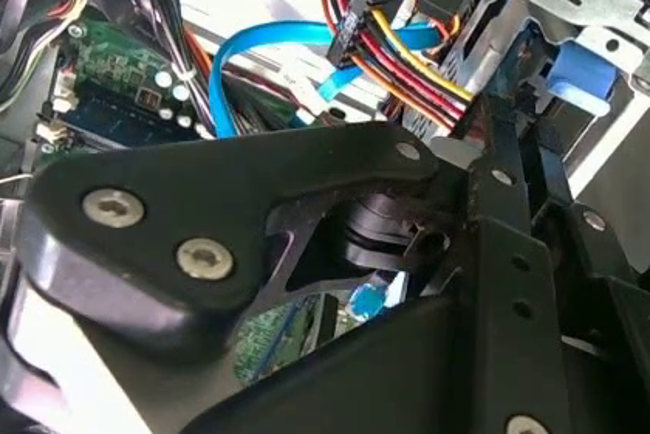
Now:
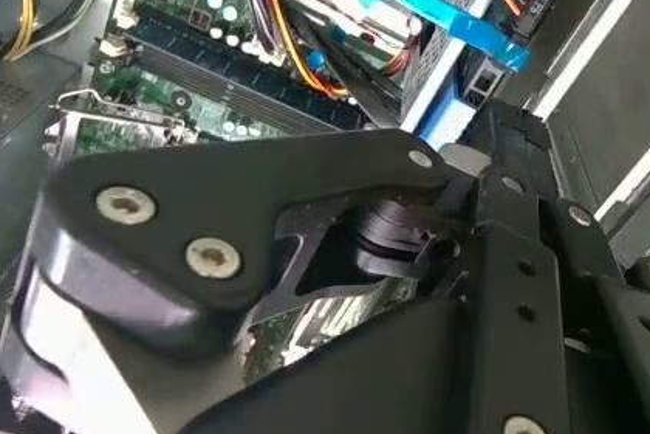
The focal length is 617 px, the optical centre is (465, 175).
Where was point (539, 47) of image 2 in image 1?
hidden
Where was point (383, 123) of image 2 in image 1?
hidden
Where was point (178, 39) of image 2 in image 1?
[124, 121]
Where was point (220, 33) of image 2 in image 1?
[170, 114]
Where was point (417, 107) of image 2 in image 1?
hidden
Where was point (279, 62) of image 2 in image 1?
hidden
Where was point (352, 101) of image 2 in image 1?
hidden
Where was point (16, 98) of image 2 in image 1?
out of view
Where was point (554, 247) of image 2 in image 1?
on the gripper
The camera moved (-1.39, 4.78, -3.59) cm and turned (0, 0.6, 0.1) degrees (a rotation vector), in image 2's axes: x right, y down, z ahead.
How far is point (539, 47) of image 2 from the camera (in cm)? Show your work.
Match in image 1: hidden, so can't triangulate
Depth ~ 21.4 cm
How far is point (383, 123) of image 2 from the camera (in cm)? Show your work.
Match in image 1: hidden, so can't triangulate
Depth ~ 30.5 cm
